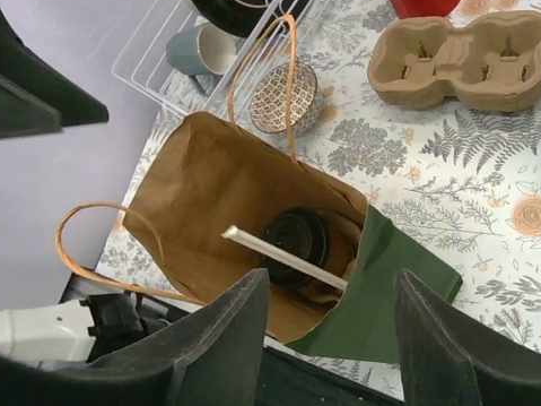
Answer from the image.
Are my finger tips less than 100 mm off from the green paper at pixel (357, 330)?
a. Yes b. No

b

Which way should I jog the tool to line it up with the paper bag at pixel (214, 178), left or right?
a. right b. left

b

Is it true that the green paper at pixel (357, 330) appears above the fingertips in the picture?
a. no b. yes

a

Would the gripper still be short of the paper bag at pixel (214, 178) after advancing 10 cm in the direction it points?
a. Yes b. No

a

